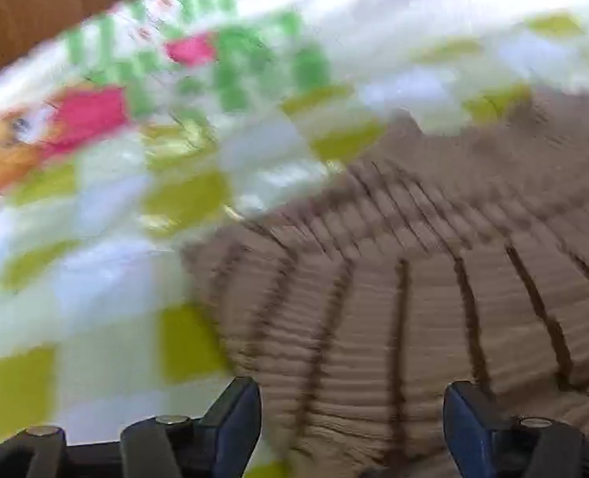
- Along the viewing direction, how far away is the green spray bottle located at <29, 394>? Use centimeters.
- green spray bottle not found
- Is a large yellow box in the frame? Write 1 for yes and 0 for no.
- 0
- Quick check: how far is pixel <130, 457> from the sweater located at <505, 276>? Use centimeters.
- 18.8 cm
